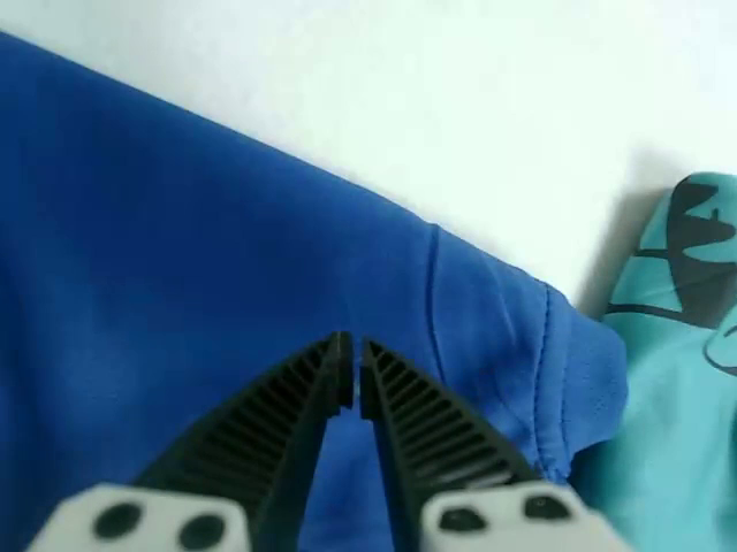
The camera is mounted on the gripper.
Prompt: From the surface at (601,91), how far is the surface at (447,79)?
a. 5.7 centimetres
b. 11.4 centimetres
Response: a

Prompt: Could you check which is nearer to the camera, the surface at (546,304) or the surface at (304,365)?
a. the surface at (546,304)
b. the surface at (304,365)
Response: b

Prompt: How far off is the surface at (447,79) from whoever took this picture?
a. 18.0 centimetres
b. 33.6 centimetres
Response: a

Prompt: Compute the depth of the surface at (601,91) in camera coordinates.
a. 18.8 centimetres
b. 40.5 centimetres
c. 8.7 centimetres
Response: a

